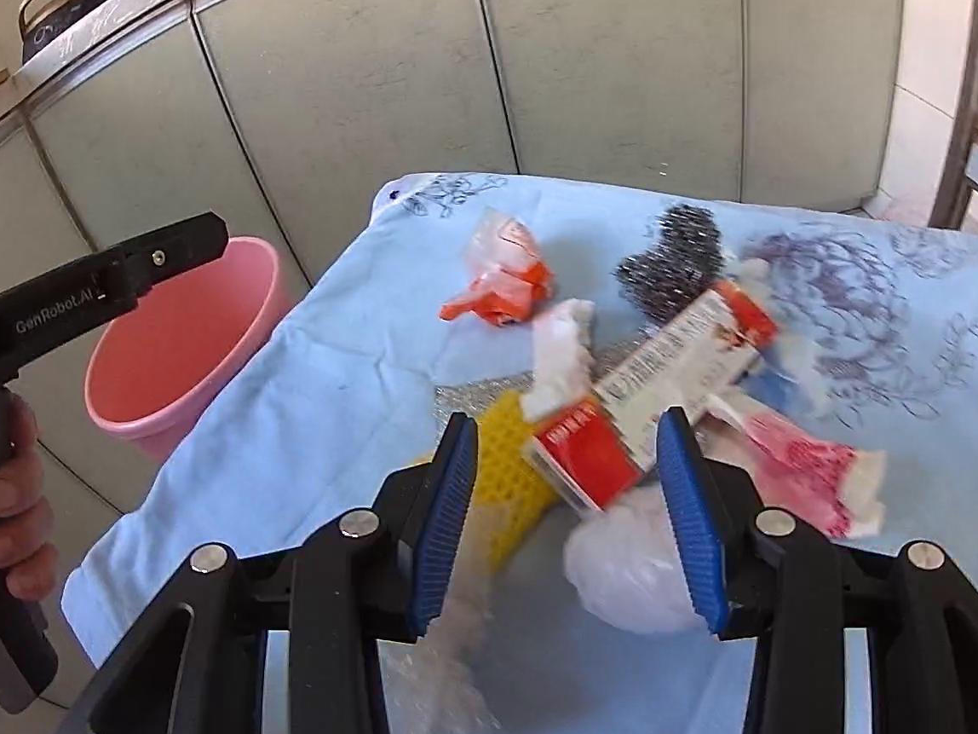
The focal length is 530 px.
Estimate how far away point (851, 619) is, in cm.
6.2
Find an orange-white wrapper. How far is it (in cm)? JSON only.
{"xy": [503, 281], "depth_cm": 28.8}
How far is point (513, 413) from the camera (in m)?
0.23
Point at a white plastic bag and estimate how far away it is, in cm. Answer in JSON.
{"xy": [624, 563], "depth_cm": 15.8}
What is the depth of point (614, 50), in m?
0.71
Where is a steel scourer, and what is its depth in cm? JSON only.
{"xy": [674, 256], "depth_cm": 26.2}
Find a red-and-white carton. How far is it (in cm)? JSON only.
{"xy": [649, 399], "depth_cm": 21.4}
